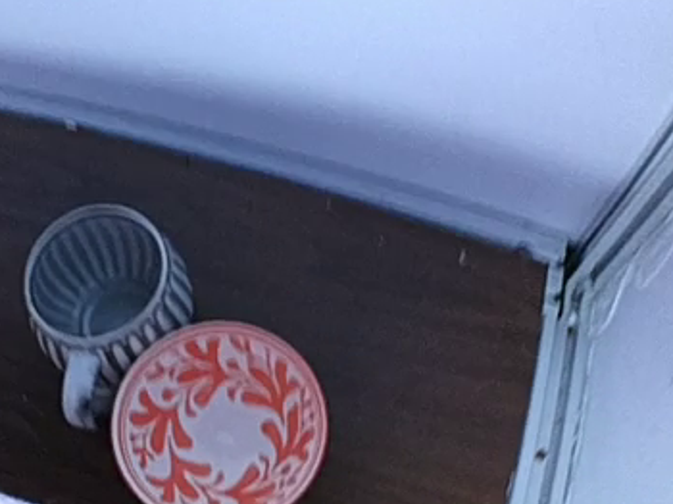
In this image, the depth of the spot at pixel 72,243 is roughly 36 cm.
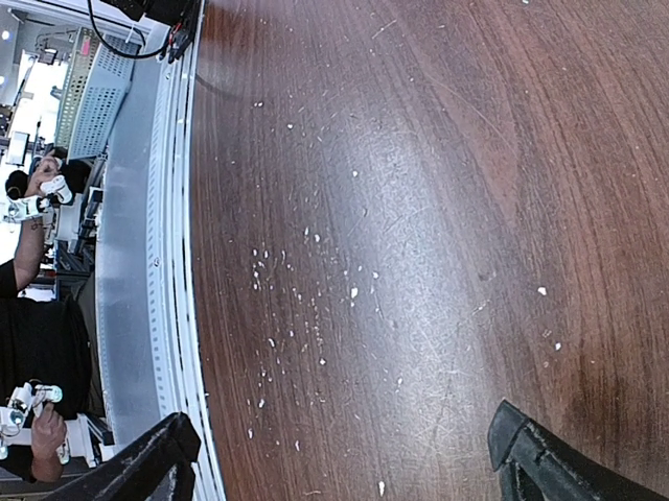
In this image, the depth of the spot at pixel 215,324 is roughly 27 cm.
